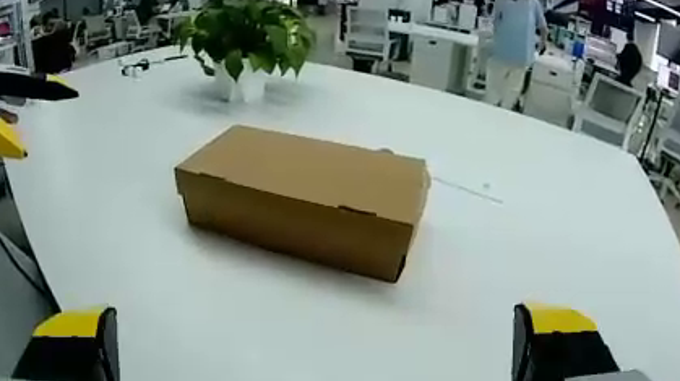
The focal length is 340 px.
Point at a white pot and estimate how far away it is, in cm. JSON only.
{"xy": [249, 89], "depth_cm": 90.7}
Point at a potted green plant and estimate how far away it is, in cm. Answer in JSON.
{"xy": [244, 38], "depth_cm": 79.1}
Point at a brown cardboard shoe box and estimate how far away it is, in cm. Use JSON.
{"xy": [338, 206], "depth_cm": 35.1}
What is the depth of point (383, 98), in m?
0.995
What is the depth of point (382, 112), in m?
0.886
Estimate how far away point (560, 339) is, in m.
0.068
